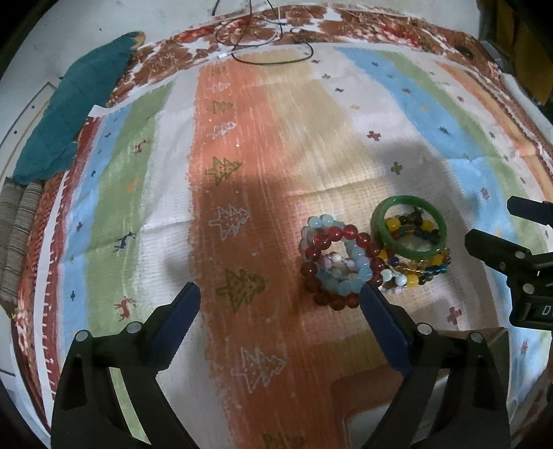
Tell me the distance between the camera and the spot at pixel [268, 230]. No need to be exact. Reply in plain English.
Roughly 19 cm.

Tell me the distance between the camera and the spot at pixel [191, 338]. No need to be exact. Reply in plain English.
Roughly 15 cm.

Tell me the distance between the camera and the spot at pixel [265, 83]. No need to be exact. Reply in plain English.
Roughly 30 cm.

